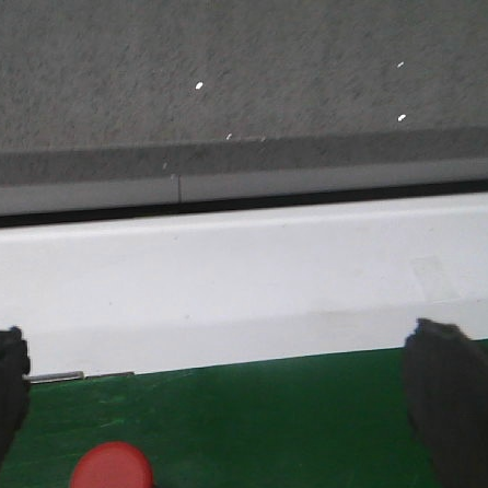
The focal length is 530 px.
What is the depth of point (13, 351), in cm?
9.2
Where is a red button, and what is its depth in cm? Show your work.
Pixel: (111, 487)
Edges: (70, 483), (152, 483)
Apparent size = 152 - 70 = 82 px
True size ~ 3.8 cm
Depth = focal length * true size / apparent size = 530 * 3.8 / 82 = 24.6 cm
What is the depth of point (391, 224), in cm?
52.9
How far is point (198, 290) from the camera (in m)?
0.479
